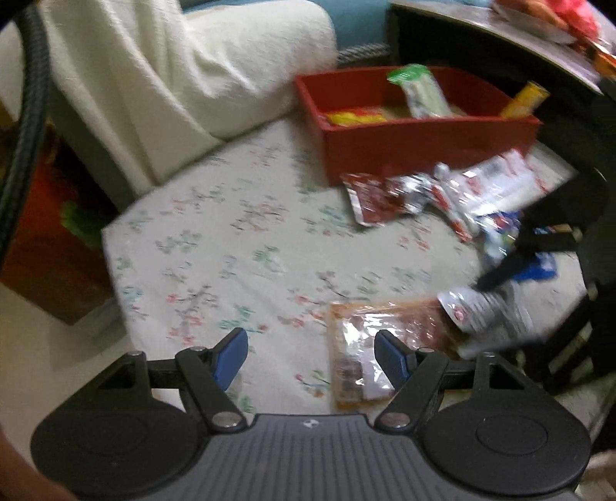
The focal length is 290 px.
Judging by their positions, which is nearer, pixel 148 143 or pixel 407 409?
pixel 407 409

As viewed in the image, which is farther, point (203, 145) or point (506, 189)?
point (203, 145)

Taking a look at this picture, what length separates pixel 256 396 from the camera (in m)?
0.191

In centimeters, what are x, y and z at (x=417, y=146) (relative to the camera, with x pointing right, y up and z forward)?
(10.8, 12.1, 25.6)

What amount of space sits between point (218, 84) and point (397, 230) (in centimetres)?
25.4

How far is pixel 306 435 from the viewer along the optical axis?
2.10 inches

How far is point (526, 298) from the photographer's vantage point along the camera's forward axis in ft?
0.669

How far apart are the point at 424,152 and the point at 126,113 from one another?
1.065 ft

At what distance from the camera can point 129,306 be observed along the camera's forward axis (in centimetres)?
23.7

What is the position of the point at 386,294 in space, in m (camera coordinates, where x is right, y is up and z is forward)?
(0.060, -0.021, 0.221)

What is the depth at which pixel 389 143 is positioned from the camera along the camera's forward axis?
251 millimetres

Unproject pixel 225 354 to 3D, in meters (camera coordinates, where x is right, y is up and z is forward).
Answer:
(-0.035, -0.036, 0.111)

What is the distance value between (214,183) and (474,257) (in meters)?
0.289

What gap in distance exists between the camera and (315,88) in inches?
13.91

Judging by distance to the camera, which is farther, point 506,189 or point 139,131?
point 139,131

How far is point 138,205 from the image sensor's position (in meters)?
0.314

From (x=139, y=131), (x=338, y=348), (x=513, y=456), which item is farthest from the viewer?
(x=139, y=131)

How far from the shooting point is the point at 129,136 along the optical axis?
25.7cm

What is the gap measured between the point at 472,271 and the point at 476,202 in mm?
68

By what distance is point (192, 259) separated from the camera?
0.843 ft

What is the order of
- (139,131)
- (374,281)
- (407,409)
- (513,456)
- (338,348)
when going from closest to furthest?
(513,456) → (407,409) → (338,348) → (374,281) → (139,131)

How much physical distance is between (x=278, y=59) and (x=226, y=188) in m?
0.185

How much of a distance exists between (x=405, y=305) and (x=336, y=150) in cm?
15.2
